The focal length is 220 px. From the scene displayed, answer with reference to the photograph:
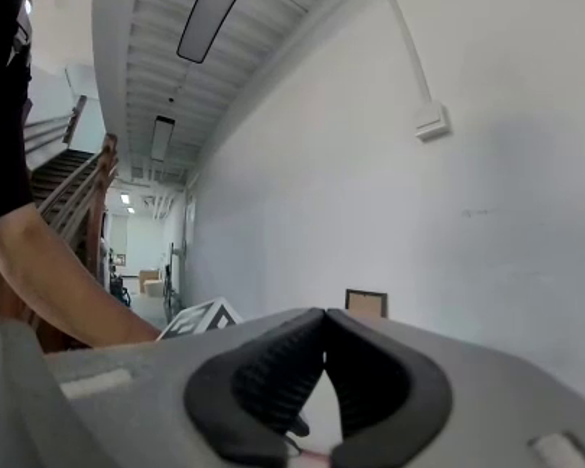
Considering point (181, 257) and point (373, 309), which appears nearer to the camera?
point (373, 309)

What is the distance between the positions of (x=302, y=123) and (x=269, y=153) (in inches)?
13.29

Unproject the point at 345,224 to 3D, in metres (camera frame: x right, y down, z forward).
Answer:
(0.188, -0.031, 0.754)

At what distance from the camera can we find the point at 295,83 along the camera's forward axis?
1086 mm

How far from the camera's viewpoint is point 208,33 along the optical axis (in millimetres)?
978

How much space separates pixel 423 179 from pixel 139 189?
5.44 m

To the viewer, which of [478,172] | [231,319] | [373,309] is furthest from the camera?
[373,309]

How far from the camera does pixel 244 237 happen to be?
1.49 metres

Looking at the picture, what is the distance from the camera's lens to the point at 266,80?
143.6 centimetres

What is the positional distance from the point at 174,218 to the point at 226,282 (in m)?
3.49

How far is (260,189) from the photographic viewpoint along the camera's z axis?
1.33 metres

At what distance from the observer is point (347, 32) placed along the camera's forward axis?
2.457 ft

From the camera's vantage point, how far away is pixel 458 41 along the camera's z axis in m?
0.37

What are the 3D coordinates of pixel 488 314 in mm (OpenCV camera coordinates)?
(435, 204, 375)

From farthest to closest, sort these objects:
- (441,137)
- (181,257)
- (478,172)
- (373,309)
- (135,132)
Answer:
(181,257) → (135,132) → (373,309) → (441,137) → (478,172)

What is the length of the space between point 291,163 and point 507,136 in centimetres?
90.7

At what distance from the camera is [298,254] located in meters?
0.98

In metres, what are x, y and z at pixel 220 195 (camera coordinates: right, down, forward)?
(-0.693, -0.351, 2.046)

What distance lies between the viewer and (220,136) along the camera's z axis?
7.577 ft

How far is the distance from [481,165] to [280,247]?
2.989 feet

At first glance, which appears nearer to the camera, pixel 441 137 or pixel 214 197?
pixel 441 137

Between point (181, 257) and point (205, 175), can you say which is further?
point (181, 257)

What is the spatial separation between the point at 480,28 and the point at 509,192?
19.81 inches
